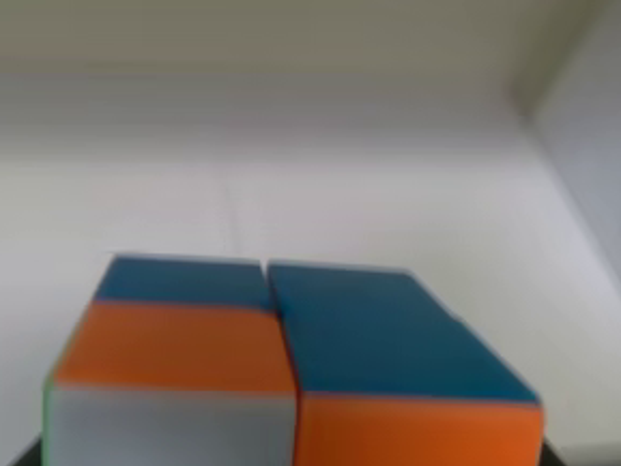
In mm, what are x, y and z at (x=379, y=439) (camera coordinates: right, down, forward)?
(7, 21, 75)

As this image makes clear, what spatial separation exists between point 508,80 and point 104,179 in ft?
0.790

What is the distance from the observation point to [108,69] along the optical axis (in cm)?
34.5

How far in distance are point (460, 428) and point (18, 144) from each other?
281mm

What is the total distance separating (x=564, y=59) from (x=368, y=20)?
0.113m

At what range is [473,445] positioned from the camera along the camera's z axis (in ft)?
0.250

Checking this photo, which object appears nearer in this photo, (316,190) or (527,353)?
(527,353)

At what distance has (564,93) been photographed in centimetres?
39.8

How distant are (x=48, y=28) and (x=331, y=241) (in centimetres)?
16.4

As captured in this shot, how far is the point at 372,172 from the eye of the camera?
35.5 cm

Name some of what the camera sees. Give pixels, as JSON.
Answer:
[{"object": "cube", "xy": [289, 421]}]

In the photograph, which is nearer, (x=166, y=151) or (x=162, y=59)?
(x=166, y=151)

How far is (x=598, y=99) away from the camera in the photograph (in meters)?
0.378

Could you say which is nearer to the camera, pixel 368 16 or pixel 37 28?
pixel 37 28

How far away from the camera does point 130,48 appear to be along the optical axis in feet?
1.112

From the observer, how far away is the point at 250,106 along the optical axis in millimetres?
363

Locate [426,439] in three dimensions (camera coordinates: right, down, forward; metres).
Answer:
(0.012, 0.021, 0.075)

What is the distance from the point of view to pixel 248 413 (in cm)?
7.2
